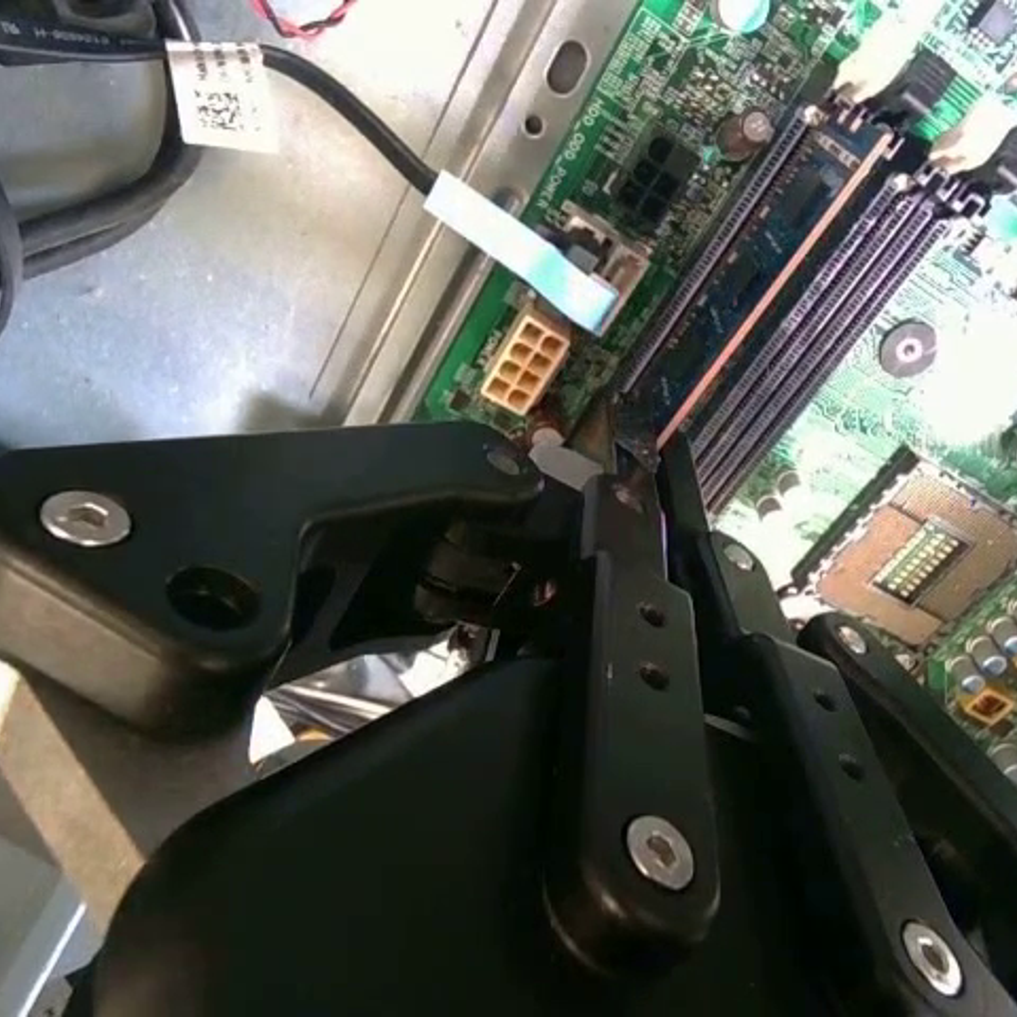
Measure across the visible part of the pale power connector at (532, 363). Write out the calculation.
Physical size ≈ 1.2 cm
Endpoints: (500, 344), (554, 376)
Size in pixels = √((554 − 500)² + (376 − 344)²) = 63 px
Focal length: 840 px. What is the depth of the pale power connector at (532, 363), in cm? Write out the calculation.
Distance from the camera = focal length × physical size ÷ size in pixels = 840 × 1.2 ÷ 63 = 16.0 cm
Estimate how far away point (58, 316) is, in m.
0.180
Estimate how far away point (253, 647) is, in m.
0.068
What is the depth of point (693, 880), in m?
0.063
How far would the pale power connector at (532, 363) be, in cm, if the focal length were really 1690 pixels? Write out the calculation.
Distance from the camera = focal length × physical size ÷ size in pixels = 1690 × 1.2 ÷ 63 = 32.2 cm
